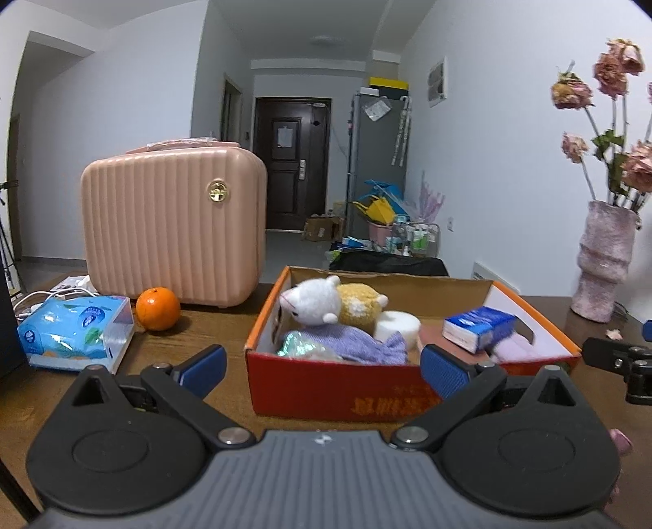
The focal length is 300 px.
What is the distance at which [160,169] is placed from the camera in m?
0.360

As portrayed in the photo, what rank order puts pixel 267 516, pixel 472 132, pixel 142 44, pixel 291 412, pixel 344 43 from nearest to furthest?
1. pixel 267 516
2. pixel 291 412
3. pixel 472 132
4. pixel 142 44
5. pixel 344 43

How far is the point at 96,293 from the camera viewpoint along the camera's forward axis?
42.9cm

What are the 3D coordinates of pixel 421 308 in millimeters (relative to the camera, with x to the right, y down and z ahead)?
(149, 55, 451)

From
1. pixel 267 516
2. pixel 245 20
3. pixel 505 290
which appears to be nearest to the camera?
pixel 267 516

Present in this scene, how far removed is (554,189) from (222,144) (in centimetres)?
107.3

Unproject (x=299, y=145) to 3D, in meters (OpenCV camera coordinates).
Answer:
(-0.384, -1.974, 4.425)

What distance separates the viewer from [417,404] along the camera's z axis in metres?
0.237

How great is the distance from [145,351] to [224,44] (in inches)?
139.30

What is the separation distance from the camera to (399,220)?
2293 mm

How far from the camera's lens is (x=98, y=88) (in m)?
2.015

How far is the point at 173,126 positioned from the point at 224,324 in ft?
8.483

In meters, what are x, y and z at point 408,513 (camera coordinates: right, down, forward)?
(0.014, 0.040, 0.037)

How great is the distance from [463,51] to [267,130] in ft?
11.615

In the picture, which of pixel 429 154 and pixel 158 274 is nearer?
pixel 158 274

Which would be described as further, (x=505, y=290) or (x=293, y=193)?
(x=293, y=193)

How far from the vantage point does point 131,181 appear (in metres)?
0.362

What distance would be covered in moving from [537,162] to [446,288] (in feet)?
3.033

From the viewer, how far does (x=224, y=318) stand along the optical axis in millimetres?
423

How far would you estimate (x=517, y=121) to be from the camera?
1.010 meters

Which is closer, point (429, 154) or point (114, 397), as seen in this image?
point (114, 397)

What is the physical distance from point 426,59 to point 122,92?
2.825m

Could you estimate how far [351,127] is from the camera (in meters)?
2.857
